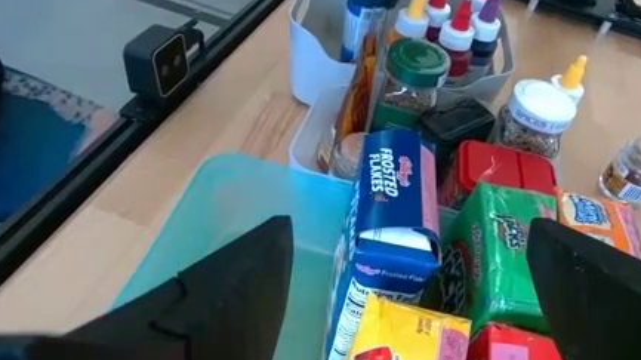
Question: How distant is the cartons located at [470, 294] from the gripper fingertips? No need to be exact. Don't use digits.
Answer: Thirteen centimetres

